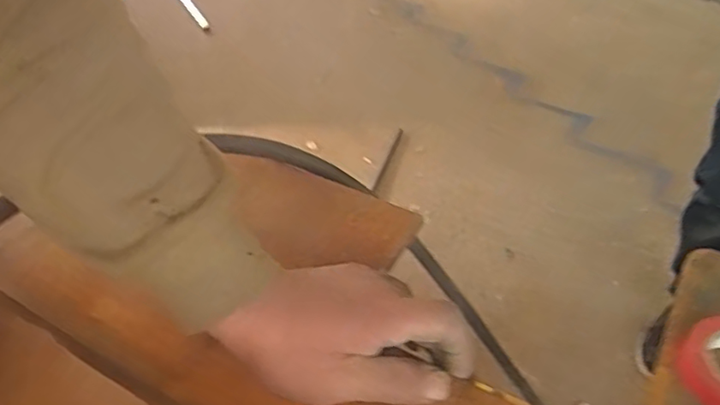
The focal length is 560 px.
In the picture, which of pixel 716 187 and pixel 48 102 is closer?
pixel 48 102

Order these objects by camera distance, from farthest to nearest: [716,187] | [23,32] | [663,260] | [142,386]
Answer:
[663,260]
[716,187]
[142,386]
[23,32]

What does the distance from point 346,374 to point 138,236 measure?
0.132m

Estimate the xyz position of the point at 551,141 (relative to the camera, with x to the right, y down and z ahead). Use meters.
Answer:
(0.640, -0.202, 1.860)

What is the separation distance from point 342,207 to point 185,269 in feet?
0.552

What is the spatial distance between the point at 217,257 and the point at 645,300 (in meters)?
1.292

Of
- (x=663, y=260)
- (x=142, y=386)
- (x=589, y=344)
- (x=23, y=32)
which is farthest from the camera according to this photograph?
(x=663, y=260)

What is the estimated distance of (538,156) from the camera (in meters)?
1.745

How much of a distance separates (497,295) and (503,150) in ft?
1.734

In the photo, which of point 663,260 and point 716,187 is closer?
point 716,187

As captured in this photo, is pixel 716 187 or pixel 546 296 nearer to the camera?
pixel 716 187

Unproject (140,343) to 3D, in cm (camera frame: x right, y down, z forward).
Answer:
(-14.2, 9.2, 36.9)

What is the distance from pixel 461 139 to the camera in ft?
6.218

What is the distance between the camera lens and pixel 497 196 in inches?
63.99

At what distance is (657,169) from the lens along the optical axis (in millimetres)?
1803

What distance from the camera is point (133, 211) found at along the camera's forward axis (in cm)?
29.4

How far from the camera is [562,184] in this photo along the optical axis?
5.474ft

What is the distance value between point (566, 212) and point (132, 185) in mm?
1473

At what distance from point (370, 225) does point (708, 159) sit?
877 millimetres

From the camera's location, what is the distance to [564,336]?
1.337m

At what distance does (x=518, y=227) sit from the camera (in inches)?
61.27

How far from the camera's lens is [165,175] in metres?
0.298

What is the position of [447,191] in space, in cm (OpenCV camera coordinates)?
(26.6, -3.3, 170.0)
